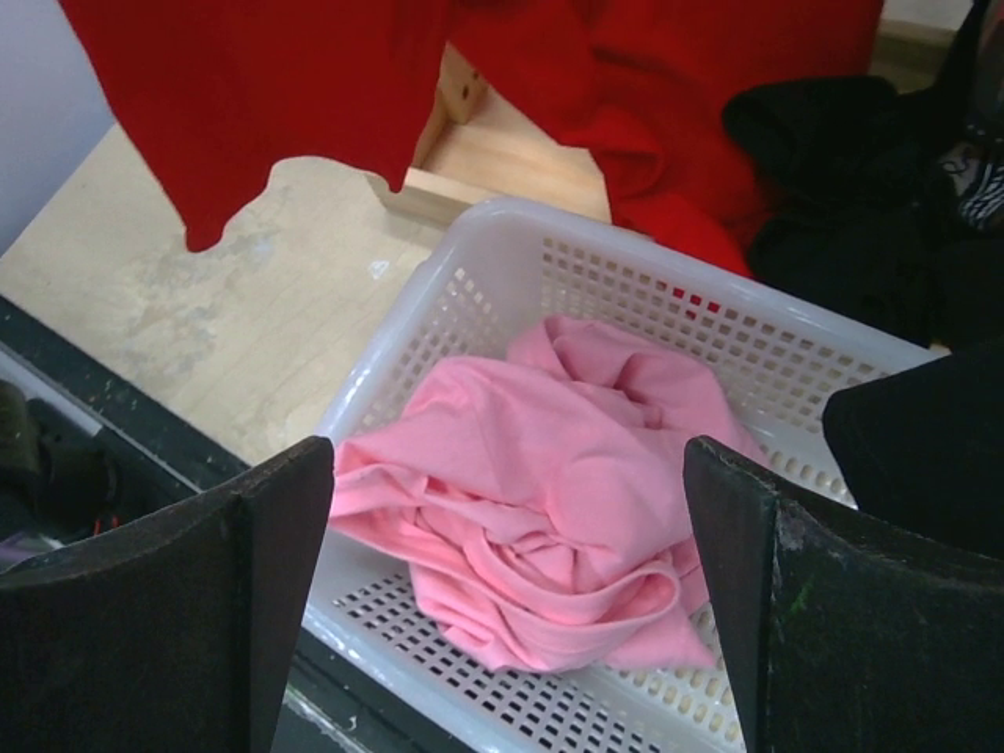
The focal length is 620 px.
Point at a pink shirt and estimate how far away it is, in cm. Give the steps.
Pixel: (565, 455)
Edges: (498, 670), (584, 321)
Apparent span = sqrt((584 - 498)^2 + (670 - 321)^2) = 359 px
True span: about 20.5 cm
Depth = focal length * true span / apparent span = 620 * 20.5 / 359 = 35.4 cm
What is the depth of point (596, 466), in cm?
33.1
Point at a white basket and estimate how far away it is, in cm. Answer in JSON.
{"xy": [471, 267], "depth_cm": 37.7}
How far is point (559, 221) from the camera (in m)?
0.36
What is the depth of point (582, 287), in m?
0.39
